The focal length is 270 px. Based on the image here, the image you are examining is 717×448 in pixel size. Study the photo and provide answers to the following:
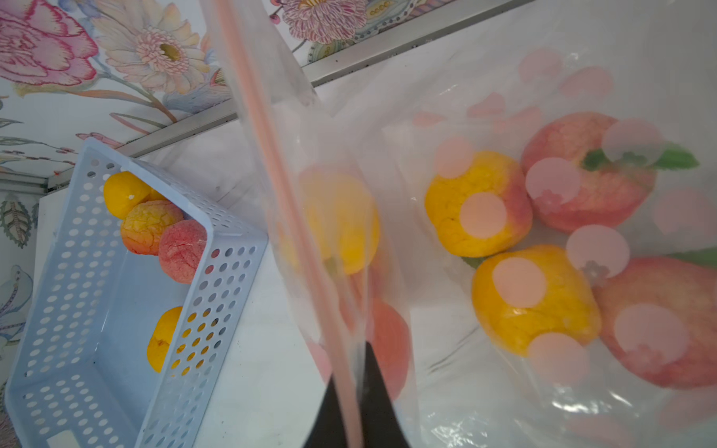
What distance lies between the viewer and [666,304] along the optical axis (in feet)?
0.408

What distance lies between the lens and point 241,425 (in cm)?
29.7

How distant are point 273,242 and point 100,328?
34.5 centimetres

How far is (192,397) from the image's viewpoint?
28.3cm

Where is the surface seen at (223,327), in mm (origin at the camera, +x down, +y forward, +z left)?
(102, 285, 143)

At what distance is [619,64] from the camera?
0.183 metres

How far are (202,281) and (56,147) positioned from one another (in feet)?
1.544

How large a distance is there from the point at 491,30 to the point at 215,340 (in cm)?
37.7

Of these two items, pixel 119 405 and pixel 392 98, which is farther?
pixel 119 405

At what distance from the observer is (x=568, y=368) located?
14.0 cm

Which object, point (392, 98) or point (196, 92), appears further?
point (196, 92)

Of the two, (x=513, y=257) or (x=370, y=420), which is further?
(x=513, y=257)

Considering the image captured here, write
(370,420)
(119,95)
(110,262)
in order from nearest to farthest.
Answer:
(370,420)
(119,95)
(110,262)

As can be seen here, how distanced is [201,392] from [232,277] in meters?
0.133

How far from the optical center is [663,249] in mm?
127

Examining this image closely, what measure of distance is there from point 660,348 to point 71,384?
61.4 cm

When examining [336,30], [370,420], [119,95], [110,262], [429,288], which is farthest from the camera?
[110,262]

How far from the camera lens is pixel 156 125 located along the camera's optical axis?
0.413 meters

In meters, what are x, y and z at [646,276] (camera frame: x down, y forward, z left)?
(0.022, 0.128, -0.135)

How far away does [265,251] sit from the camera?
296mm

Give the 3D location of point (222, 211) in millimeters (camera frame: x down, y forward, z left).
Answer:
(-13, 278, 145)

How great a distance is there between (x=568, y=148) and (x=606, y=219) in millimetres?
39

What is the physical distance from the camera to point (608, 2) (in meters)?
0.187
